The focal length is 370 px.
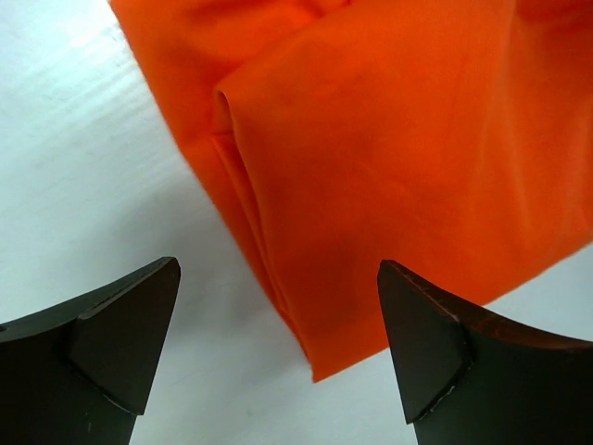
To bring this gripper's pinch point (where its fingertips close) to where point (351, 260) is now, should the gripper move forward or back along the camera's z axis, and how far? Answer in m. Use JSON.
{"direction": "forward", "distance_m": 0.035}

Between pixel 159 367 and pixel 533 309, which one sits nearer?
pixel 159 367

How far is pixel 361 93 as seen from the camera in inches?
6.08

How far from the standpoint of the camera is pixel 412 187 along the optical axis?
175 mm

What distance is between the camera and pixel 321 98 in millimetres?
151

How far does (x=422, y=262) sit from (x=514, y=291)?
0.394ft

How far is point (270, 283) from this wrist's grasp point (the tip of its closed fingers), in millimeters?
58

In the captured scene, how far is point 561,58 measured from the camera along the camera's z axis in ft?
0.616

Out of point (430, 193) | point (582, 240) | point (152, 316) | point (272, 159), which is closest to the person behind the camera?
point (152, 316)

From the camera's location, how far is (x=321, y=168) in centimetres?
16.4

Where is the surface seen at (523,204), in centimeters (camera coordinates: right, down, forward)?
(12.8, -1.2, 19.7)

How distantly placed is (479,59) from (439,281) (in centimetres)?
11.1

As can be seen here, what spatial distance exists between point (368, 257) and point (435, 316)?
95mm

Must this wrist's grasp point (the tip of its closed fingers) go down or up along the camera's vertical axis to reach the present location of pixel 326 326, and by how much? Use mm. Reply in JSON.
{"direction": "down", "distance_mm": 38}

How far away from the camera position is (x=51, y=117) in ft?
0.527

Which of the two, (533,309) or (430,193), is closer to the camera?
(430,193)

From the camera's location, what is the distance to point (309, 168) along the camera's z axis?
16.2 centimetres

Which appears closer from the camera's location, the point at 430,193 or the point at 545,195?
the point at 430,193

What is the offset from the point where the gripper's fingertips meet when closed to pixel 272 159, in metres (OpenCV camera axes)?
(-0.002, -0.045, 0.007)

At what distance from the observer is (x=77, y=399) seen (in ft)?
0.268

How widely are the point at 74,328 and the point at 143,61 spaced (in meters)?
0.118

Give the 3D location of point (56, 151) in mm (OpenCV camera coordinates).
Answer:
(-107, -34, 165)

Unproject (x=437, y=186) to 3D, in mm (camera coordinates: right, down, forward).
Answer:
(72, -19, 177)

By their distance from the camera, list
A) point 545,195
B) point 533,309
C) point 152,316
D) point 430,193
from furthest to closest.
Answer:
1. point 533,309
2. point 545,195
3. point 430,193
4. point 152,316

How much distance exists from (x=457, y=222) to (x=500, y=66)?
3.00 inches

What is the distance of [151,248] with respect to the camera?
0.621 ft
